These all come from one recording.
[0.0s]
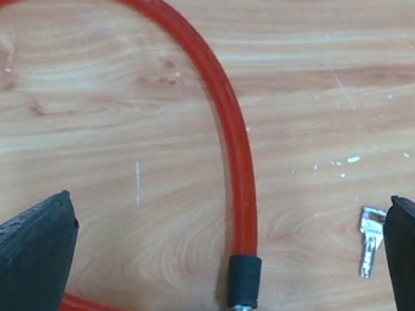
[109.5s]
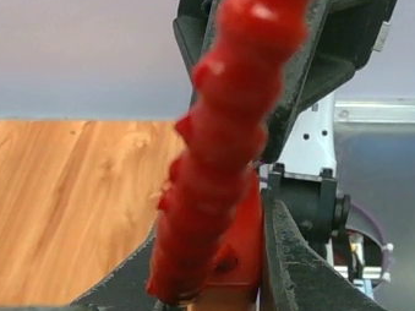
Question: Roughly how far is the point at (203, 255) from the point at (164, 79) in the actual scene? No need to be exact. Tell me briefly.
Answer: roughly 79 centimeters

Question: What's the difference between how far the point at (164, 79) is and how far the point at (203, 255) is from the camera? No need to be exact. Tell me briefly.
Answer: Roughly 78 centimeters.

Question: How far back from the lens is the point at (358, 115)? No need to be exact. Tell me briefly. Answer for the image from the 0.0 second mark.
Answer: I'd say 33 centimeters.

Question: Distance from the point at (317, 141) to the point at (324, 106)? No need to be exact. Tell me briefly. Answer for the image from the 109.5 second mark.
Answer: That's roughly 3 centimeters.

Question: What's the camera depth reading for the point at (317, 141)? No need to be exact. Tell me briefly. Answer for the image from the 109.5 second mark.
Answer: Its depth is about 51 centimeters.

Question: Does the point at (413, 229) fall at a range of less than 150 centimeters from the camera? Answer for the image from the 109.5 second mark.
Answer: yep

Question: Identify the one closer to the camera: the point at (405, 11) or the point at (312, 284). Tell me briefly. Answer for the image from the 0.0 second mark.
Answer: The point at (312, 284).

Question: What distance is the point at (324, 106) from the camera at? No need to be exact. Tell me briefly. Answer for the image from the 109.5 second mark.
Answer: 51 centimeters or so.

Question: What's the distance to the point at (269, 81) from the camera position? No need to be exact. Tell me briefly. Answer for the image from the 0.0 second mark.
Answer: 32 centimeters, roughly.

